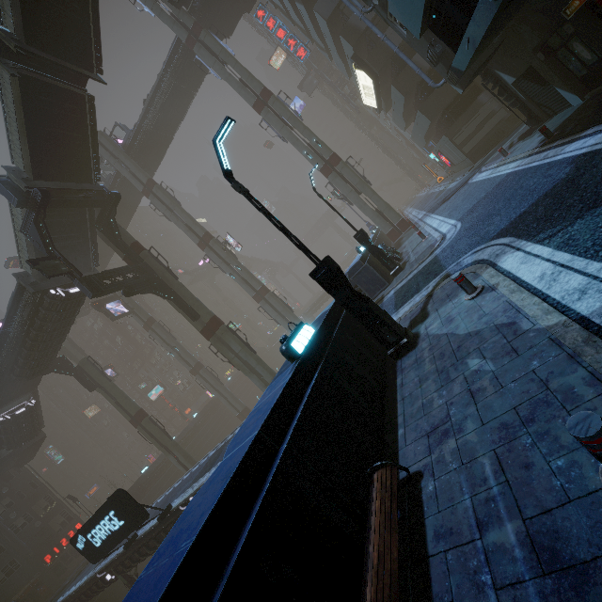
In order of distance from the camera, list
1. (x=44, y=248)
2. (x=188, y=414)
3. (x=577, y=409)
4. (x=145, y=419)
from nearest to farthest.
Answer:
1. (x=577, y=409)
2. (x=44, y=248)
3. (x=145, y=419)
4. (x=188, y=414)

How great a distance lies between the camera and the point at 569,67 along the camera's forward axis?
11.6 metres

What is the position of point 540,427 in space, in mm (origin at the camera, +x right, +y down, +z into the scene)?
(2521, 1332, 3170)

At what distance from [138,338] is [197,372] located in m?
36.5

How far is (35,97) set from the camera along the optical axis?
1820 cm

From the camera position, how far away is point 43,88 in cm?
1852

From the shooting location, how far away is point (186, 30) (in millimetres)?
29578

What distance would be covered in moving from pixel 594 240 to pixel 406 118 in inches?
1285

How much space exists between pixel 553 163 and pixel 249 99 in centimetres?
2811

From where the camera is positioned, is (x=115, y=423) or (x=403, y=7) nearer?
(x=403, y=7)

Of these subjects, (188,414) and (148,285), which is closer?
(148,285)

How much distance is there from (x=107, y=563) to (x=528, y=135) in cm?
3599

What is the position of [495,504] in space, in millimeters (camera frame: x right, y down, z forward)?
(1898, 1990, 2941)

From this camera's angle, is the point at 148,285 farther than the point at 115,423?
No

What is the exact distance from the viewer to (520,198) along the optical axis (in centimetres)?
928

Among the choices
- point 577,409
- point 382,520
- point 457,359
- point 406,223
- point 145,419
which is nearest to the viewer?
point 577,409

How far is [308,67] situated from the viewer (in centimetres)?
5319

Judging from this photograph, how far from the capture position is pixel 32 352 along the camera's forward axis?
2539cm

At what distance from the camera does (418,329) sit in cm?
784

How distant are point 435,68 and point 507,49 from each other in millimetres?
3323

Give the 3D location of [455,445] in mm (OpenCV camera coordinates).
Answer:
(2005, 1871, 3900)

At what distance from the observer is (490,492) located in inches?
121

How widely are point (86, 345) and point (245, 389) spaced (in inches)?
1769
